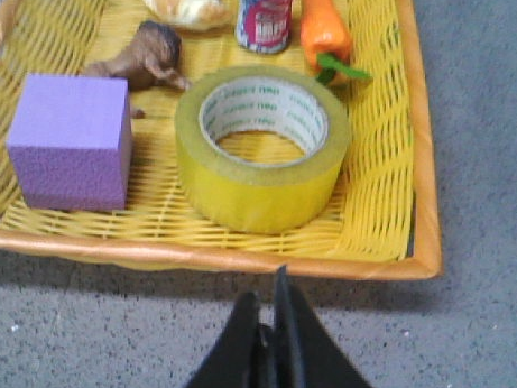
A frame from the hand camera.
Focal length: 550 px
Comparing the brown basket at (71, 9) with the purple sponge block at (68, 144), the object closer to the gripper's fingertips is the purple sponge block.
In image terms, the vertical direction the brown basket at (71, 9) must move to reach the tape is down.
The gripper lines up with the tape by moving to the left.
